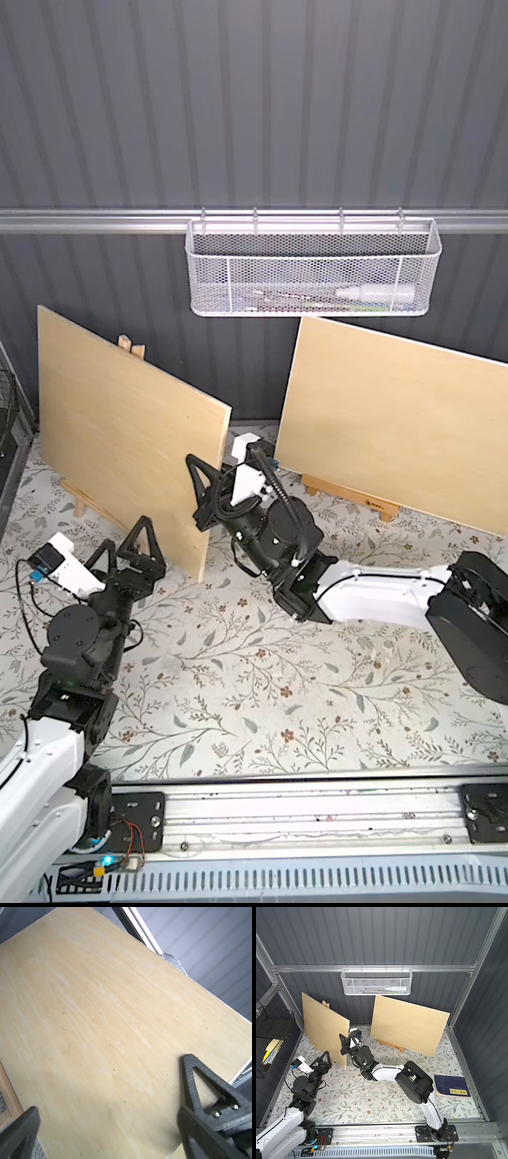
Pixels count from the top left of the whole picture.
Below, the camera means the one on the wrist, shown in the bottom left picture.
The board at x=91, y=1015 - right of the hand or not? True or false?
False
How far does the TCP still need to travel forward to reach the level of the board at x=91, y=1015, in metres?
Approx. 0.137 m
